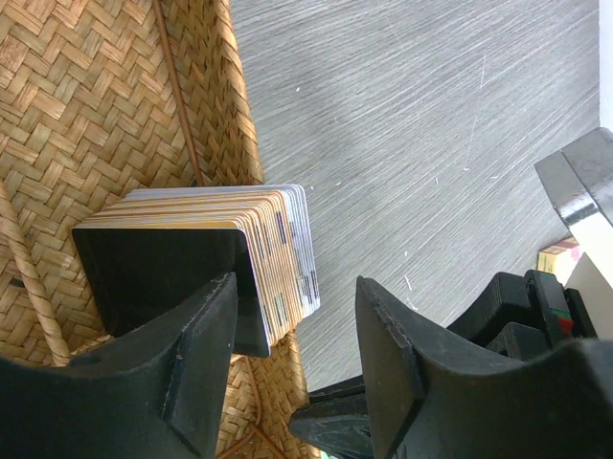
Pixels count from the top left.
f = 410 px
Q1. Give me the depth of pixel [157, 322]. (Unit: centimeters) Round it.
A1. 10

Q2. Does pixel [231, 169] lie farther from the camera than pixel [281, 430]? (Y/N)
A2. N

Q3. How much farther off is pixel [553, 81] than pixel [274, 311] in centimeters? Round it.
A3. 26

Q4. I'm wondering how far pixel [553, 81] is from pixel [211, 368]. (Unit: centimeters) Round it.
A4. 46

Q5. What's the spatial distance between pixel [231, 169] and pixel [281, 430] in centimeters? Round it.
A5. 14

